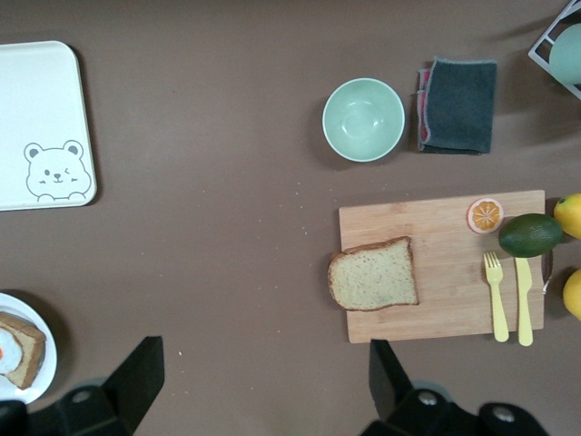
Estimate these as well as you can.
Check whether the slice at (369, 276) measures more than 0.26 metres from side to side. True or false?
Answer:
false
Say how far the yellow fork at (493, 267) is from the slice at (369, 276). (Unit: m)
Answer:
approximately 0.202 metres
